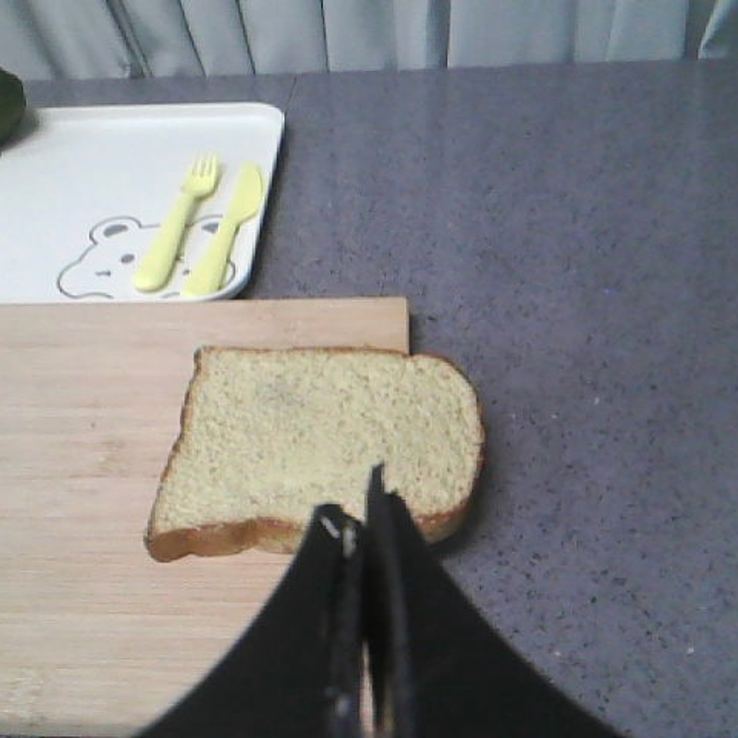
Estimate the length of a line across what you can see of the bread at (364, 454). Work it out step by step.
True size: about 13.9 cm
Endpoints: (171, 454), (480, 454)
Apparent size = 480 - 171 = 309 px
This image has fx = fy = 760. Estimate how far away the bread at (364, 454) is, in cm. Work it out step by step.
Depth = focal length * true size / apparent size = 760 * 13.9 / 309 = 34.2 cm
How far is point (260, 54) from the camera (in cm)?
71.7
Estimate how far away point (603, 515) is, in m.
0.342
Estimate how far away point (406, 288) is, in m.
0.470
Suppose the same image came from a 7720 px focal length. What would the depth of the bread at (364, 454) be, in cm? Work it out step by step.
Depth = focal length * true size / apparent size = 7720 * 13.9 / 309 = 347.3 cm
